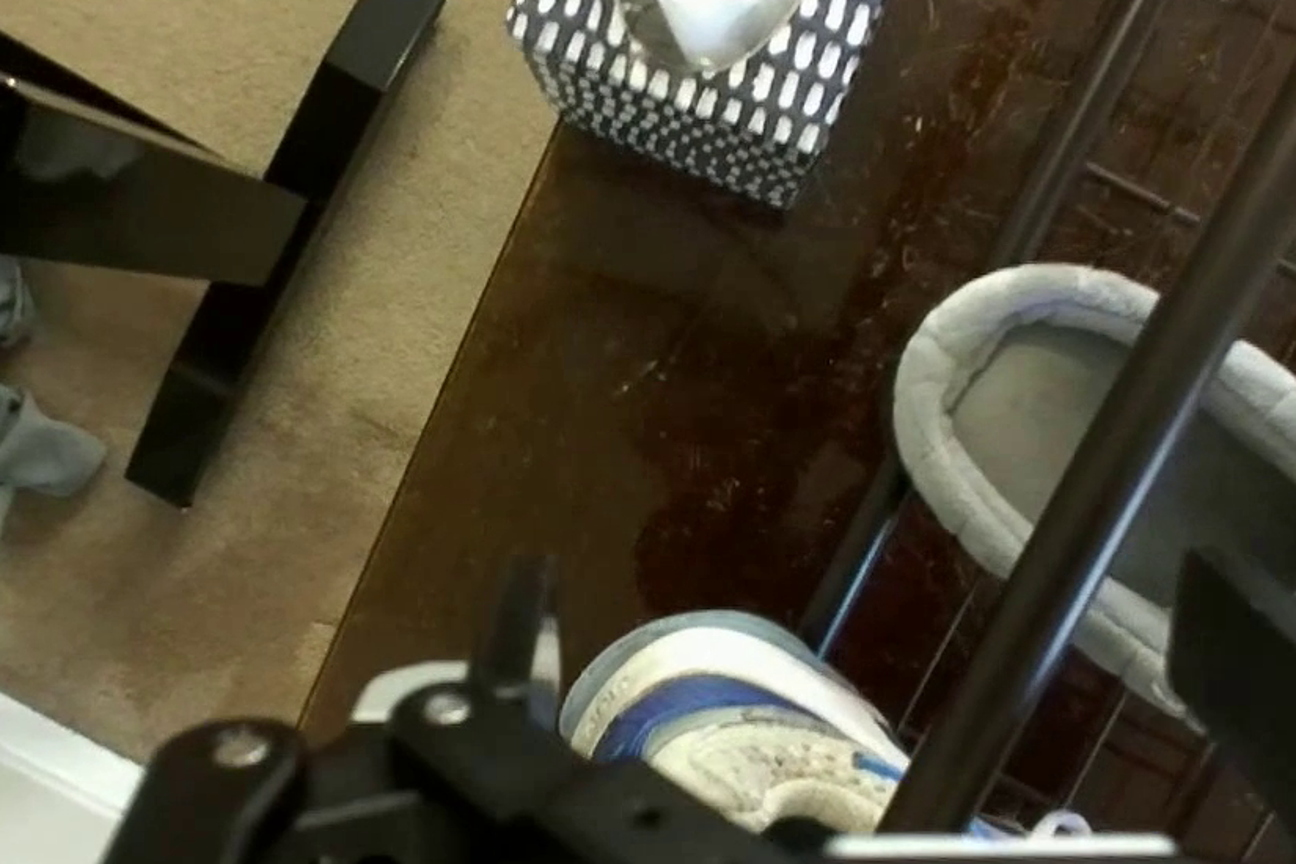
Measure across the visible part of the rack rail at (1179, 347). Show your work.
Actual size ≈ 1.3 cm
Endpoints: (1145, 329), (1217, 368)
Size in pixels = √((1217 - 1145)² + (368 - 329)²) = 82 px
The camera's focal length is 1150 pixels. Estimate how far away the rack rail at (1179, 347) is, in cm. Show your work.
Distance from the camera = focal length × actual size / size in pixels = 1150 × 1.3 / 82 = 18.2 cm
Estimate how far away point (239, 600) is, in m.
1.360
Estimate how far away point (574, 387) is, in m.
0.517
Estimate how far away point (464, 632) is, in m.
0.530
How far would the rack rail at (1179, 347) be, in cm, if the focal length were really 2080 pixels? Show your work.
Distance from the camera = focal length × actual size / size in pixels = 2080 × 1.3 / 82 = 33.0 cm
